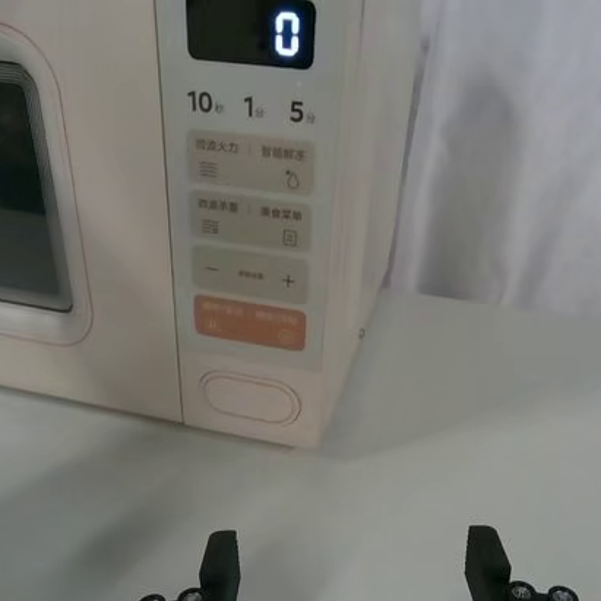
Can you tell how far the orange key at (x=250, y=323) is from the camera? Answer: 29.1 cm
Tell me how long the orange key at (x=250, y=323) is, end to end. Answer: 5.8 cm
